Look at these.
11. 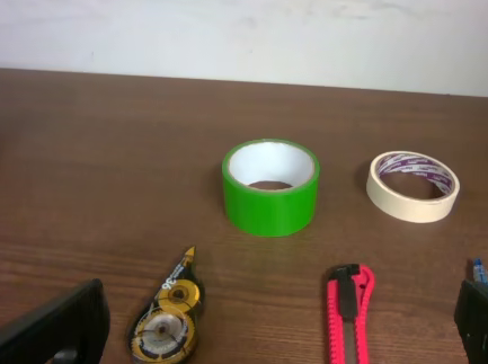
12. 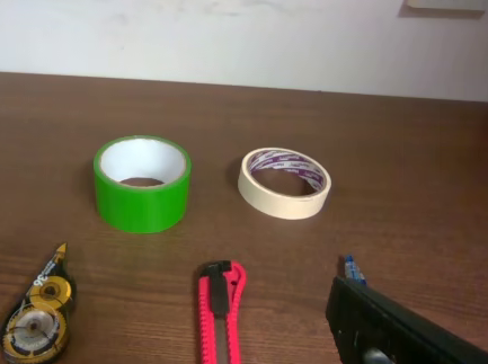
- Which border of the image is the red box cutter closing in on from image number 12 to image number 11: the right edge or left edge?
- right edge
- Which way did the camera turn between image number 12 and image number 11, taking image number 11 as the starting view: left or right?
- right
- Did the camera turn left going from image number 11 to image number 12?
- no
